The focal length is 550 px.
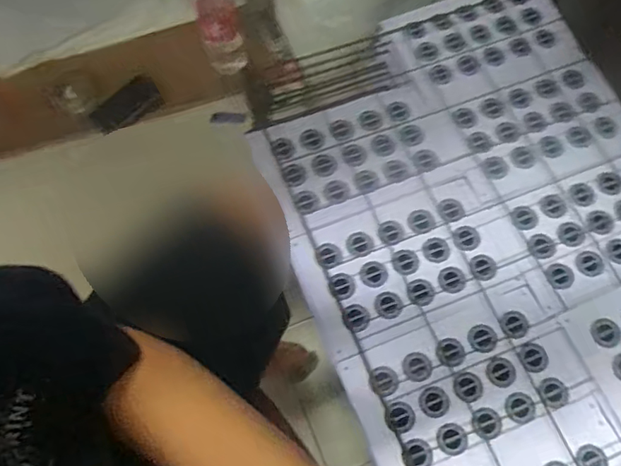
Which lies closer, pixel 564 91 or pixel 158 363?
pixel 158 363

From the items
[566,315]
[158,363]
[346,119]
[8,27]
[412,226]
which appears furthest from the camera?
[8,27]

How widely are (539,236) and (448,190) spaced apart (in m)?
0.17

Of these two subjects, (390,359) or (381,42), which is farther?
(381,42)

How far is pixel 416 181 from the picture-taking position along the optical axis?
94.3 cm

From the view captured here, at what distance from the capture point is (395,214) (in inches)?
36.11

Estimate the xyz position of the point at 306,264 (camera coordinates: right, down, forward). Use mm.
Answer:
(-5, 51, 887)

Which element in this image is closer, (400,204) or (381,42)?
(400,204)

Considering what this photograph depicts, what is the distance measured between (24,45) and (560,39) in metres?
1.19

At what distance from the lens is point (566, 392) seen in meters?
0.78

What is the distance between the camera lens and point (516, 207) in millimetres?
909

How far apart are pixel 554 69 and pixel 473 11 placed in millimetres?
201

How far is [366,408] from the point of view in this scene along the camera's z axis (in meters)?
0.80

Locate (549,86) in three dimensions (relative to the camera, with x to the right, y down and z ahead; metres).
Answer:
(0.445, -0.273, 1.008)

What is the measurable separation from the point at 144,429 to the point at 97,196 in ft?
3.73

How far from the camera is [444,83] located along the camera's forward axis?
102.8 centimetres

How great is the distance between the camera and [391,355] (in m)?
0.82

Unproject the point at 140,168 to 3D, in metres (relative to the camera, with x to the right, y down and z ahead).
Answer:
(-0.442, -0.168, 1.451)

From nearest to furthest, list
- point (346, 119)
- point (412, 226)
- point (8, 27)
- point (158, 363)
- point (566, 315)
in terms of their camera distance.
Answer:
point (158, 363), point (566, 315), point (412, 226), point (346, 119), point (8, 27)

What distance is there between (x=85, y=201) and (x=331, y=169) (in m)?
0.74

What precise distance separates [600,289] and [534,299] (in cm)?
10.3

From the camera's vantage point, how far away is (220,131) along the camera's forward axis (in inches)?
53.71

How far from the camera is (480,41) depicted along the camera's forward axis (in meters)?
1.06
